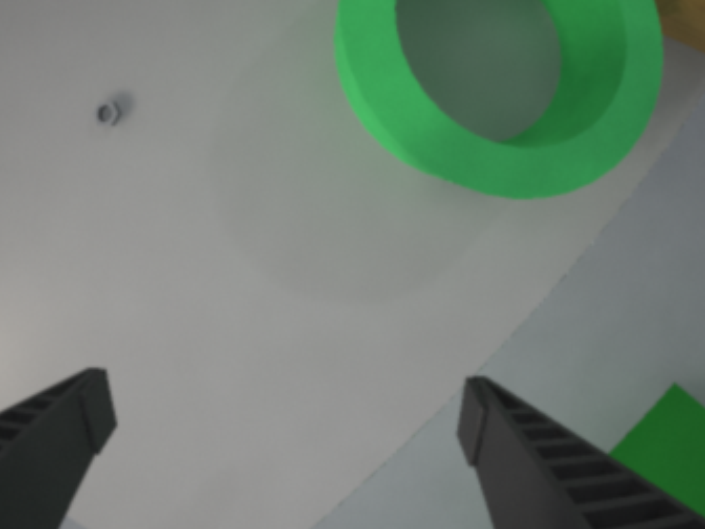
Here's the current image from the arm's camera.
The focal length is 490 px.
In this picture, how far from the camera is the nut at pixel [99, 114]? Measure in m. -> Around 0.169 m
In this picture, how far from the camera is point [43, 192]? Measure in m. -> Around 0.177 m
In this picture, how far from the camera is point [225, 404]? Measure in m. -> Around 0.206 m
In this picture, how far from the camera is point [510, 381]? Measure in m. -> Around 1.073 m
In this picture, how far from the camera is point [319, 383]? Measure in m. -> Around 0.206 m
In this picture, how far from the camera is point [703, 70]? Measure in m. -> Around 0.181 m
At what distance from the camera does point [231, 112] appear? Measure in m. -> Around 0.176 m
